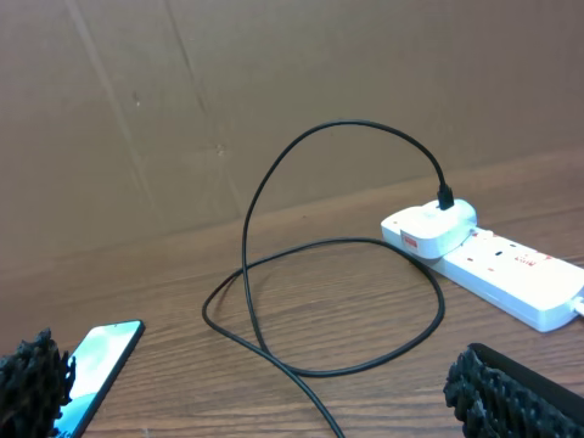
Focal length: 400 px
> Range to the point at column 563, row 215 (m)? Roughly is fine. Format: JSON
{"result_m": 0.43}
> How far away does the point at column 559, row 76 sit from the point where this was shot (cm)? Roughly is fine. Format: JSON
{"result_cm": 53}
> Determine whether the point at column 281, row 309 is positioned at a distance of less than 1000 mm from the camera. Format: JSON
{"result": true}
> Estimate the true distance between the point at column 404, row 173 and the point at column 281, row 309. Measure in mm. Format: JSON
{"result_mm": 309}
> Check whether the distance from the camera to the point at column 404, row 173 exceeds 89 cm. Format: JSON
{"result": false}
